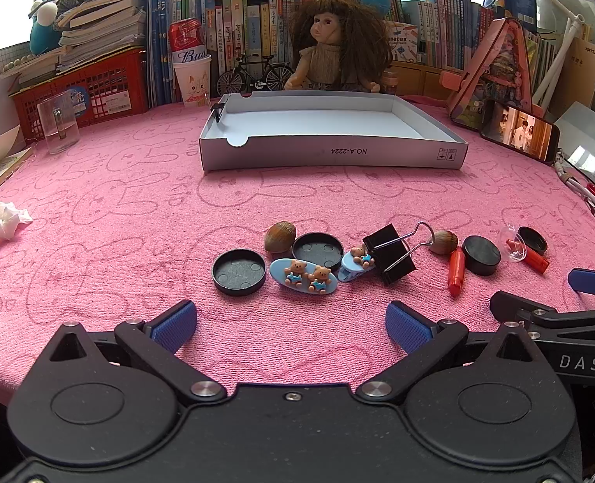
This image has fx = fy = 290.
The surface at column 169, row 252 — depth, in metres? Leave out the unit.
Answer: 0.190
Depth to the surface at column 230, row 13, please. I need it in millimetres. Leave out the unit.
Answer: 458
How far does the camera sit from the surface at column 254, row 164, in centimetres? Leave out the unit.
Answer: 27.7
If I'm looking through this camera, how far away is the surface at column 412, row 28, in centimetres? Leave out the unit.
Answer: 48.9
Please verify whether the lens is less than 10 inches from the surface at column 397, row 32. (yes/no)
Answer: No.
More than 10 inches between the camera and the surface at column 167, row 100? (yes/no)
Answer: Yes.
